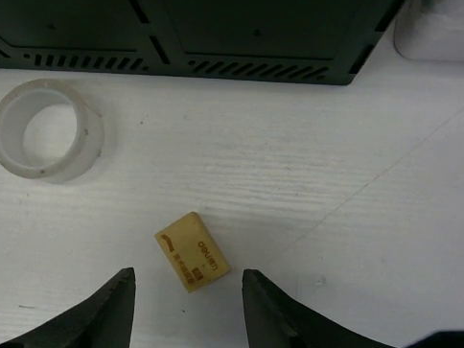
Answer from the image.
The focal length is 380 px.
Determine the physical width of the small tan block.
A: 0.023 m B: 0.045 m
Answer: A
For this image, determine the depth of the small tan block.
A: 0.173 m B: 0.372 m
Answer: A
